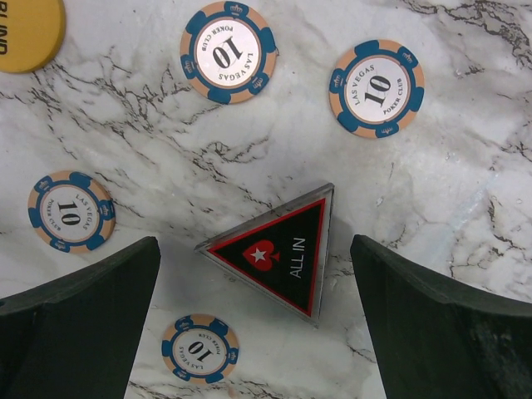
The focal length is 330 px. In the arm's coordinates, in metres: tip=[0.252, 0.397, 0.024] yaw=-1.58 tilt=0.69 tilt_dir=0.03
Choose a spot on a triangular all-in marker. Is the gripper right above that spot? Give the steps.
Triangular all-in marker: at (276, 251)
Where the gripper would land: (254, 244)
Error right in the image ~ 0.010 m
Error up in the image ~ -0.004 m
Image right, in the arm's axes = (cos(yaw), sin(yaw)) = (cos(-1.58), sin(-1.58)) = (-0.009, -1.000)
Image up, in the arm's axes = (-sin(yaw), cos(yaw)) = (1.000, -0.009)
Move = error right * image right + error up * image up = 0.010 * (-0.009, -1.000) + (-0.004) * (1.000, -0.009) = (-0.004, -0.010) m
Goal = tip + move = (0.252, 0.397) + (-0.004, -0.010) = (0.248, 0.387) m
Length of the move = sqrt((-0.004)**2 + (-0.010)**2) = 0.011 m
Lined up (within 0.02 m)? 0.011 < 0.02, so yes
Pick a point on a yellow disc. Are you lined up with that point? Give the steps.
Yellow disc: at (32, 24)
Where the gripper would land: (254, 244)
Error right in the image ~ -0.091 m
Error up in the image ~ 0.094 m
Image right, in the arm's axes = (cos(yaw), sin(yaw)) = (cos(-1.58), sin(-1.58)) = (-0.009, -1.000)
Image up, in the arm's axes = (-sin(yaw), cos(yaw)) = (1.000, -0.009)
Move = error right * image right + error up * image up = -0.091 * (-0.009, -1.000) + 0.094 * (1.000, -0.009) = (0.095, 0.090) m
Goal = tip + move = (0.252, 0.397) + (0.095, 0.090) = (0.347, 0.487) m
Length of the move = sqrt(0.095**2 + 0.090**2) = 0.131 m
Lined up (within 0.02 m)? 0.131 >= 0.02, so no
